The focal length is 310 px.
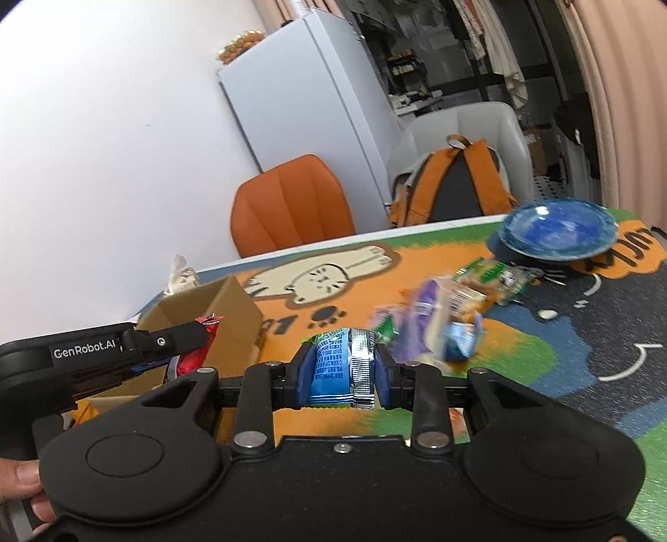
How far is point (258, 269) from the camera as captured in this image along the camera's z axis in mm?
656

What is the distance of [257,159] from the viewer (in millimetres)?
1288

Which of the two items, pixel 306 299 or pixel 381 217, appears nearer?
pixel 306 299

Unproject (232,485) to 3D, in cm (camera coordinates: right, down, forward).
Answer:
(-1.9, 3.7, 4.3)

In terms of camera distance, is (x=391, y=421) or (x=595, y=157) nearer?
(x=391, y=421)

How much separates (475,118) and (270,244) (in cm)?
85.5

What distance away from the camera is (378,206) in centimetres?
117.7

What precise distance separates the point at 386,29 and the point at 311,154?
1.734 m

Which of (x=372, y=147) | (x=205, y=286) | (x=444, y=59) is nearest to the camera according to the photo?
(x=205, y=286)

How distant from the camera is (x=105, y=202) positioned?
729 mm

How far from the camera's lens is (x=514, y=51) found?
198.4 cm

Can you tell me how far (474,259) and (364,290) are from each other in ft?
0.500

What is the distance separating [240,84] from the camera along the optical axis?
1.062m

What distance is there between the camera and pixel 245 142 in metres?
1.238

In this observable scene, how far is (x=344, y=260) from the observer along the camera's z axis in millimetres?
521

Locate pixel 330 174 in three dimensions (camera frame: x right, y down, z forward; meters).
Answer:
(-0.042, -0.358, 1.071)

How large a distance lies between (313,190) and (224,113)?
0.554 metres

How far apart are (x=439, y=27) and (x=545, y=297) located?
331.6 centimetres

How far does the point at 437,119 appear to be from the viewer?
83.3 centimetres

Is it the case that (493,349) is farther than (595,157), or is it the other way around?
(595,157)

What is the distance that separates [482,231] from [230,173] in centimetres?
105.2

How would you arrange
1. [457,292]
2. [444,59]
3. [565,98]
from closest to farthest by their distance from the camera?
[457,292] < [565,98] < [444,59]

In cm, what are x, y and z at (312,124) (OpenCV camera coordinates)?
(-11.2, -56.7, 107.9)
